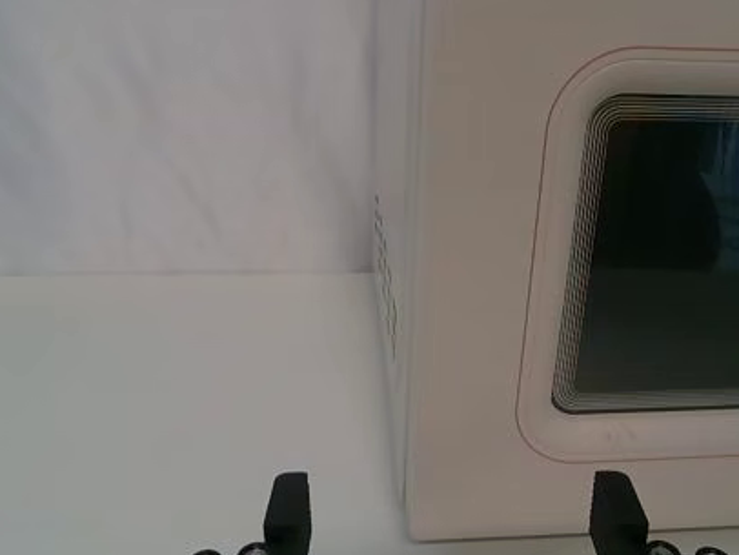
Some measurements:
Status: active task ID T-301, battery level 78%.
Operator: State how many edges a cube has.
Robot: A cube has twelve edges.
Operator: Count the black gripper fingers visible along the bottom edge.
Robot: There are two black gripper fingers.
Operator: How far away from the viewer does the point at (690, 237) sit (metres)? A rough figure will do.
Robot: 0.25 m.
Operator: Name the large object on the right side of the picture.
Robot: A white microwave oven
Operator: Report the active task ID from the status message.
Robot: T-301
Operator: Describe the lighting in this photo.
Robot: The lighting is soft and rather dim.
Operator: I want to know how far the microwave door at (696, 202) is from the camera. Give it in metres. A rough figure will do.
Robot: 0.25 m.
